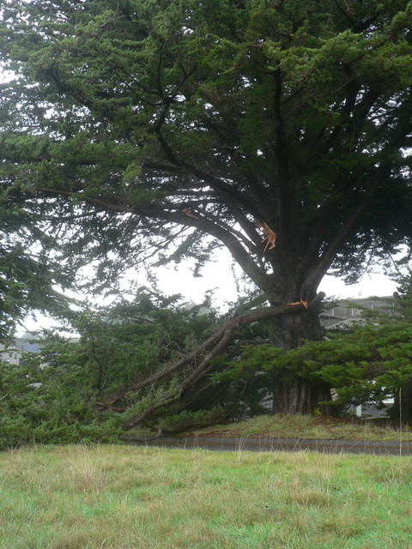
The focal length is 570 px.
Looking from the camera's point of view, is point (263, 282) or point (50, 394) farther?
point (263, 282)

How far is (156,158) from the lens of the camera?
37.4 feet

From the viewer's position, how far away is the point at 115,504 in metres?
4.01

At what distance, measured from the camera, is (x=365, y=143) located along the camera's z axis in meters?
10.9

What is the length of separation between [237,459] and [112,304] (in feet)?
24.2

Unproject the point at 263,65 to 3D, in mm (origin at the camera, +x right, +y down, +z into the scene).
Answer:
(968, -3544, 9695)

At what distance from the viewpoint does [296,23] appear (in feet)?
34.0

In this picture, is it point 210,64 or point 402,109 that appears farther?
point 402,109

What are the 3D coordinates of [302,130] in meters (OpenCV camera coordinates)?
(2.22, -3.30, 13.12)

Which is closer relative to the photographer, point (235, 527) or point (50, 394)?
point (235, 527)

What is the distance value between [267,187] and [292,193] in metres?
1.21

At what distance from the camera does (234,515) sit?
3.64m

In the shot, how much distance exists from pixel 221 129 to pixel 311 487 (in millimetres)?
9182

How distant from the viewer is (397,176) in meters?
13.8

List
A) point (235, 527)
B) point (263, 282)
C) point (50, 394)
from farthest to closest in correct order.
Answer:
point (263, 282) > point (50, 394) > point (235, 527)

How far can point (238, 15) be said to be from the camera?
981 cm

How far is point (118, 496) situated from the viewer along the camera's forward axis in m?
4.38

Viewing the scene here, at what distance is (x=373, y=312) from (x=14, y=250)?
815 centimetres

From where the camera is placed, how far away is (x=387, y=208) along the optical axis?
13898 mm

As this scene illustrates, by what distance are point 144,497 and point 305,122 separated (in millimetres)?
8118

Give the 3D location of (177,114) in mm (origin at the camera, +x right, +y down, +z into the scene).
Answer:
(-588, -3275, 11695)

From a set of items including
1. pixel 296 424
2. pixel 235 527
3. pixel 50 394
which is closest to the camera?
pixel 235 527

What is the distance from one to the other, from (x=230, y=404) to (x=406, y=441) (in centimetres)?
571
